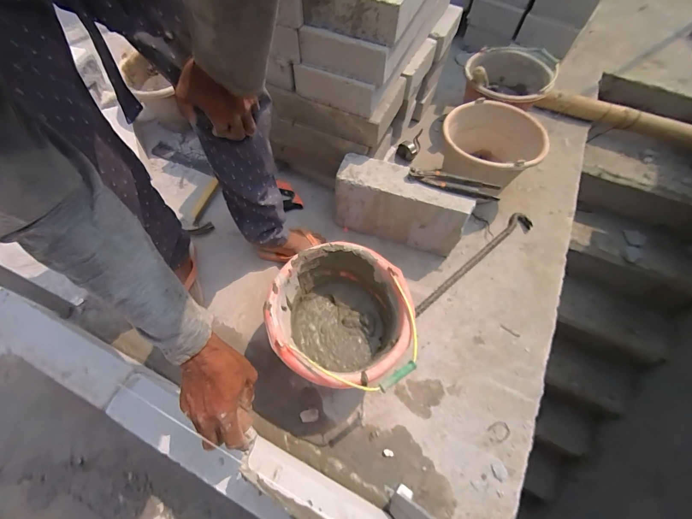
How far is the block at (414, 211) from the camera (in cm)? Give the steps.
Edges: (335, 182), (467, 220)
True size ≈ 37.3 cm
Apparent size = √((467 - 335)² + (220 - 182)²) = 137 px
Focal length ≈ 330 px
Distance = focal length × true size / apparent size = 330 × 37.3 / 137 = 89.8 cm
